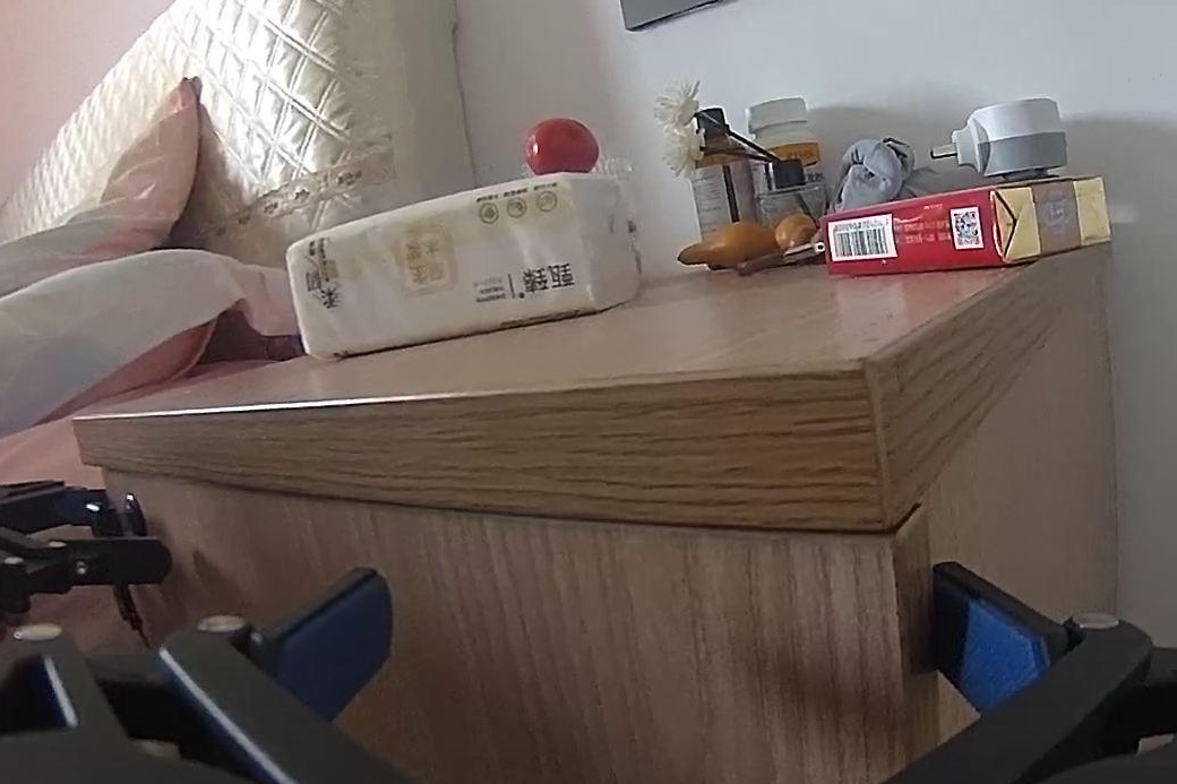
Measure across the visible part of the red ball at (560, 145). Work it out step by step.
Physical span ≈ 3.3 cm
Opposite edges: (526, 147), (598, 143)
Apparent span = sqrt((598 - 526)^2 + (147 - 143)^2) = 72 px
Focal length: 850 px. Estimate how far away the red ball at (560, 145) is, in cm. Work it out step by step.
Distance from the camera = focal length * physical span / apparent span = 850 * 3.3 / 72 = 39.0 cm
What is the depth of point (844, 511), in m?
0.121
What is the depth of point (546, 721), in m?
0.186
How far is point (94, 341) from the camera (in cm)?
51.9
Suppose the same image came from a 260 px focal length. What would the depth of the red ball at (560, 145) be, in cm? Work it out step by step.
Distance from the camera = focal length * physical span / apparent span = 260 * 3.3 / 72 = 11.9 cm
